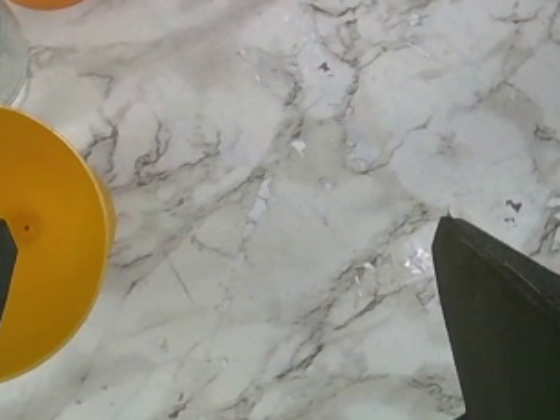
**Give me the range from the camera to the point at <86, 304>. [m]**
0.218 m.

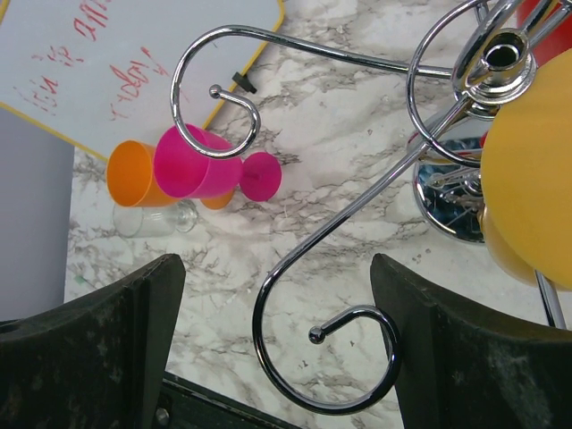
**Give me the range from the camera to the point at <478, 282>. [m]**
0.394 m.

